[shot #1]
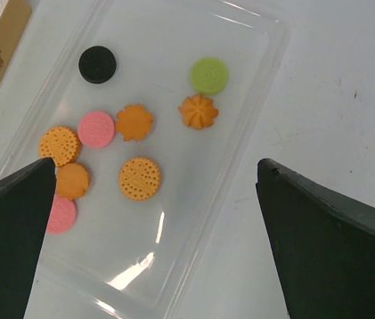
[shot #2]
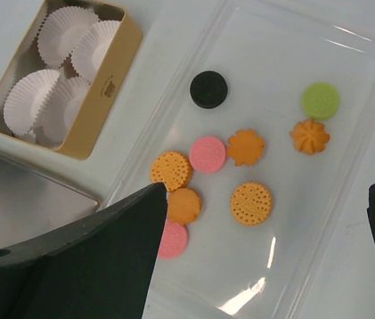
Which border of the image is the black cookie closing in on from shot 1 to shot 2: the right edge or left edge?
right edge

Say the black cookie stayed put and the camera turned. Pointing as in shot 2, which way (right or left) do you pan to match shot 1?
right

